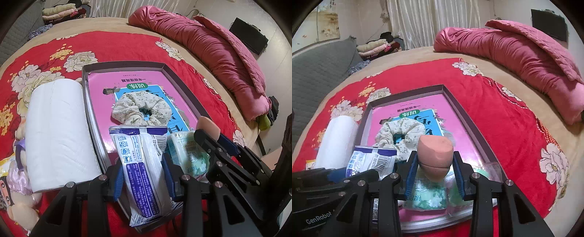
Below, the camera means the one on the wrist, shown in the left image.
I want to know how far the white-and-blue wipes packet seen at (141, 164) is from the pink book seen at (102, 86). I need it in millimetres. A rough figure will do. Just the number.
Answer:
181
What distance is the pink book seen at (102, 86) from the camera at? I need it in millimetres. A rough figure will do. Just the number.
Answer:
209
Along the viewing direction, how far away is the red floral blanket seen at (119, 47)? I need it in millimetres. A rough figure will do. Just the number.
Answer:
337
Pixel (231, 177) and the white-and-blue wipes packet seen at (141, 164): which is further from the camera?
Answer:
white-and-blue wipes packet seen at (141, 164)
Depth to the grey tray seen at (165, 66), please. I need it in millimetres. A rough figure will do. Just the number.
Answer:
288
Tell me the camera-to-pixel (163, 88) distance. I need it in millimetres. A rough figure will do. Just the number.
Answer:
263
